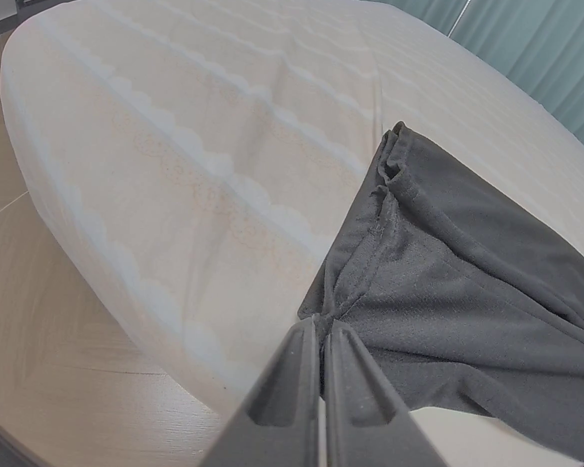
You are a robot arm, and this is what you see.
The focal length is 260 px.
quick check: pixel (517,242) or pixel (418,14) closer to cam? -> Comparing pixel (517,242) and pixel (418,14), the smaller distance from the camera belongs to pixel (517,242).
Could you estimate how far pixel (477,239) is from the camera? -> The distance from the camera to pixel (477,239) is 6.4 in.
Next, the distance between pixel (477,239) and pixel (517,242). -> Between pixel (477,239) and pixel (517,242), the distance is 2.2 in.
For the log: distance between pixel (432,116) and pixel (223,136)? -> The actual distance between pixel (432,116) and pixel (223,136) is close to 10.1 in.
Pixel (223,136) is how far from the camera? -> The estimated depth of pixel (223,136) from the camera is 6.4 in.
